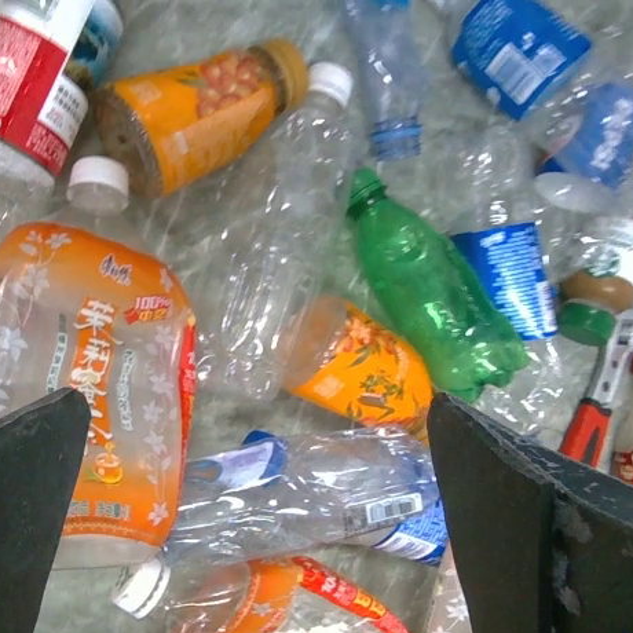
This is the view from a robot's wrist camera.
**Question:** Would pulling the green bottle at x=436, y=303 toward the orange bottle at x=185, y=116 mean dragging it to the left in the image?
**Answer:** yes

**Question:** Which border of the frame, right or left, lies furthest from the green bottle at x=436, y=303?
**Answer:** left

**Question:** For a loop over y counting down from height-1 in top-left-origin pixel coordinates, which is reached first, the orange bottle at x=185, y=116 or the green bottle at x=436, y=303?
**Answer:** the green bottle

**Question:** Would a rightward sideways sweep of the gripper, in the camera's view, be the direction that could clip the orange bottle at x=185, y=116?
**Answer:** no

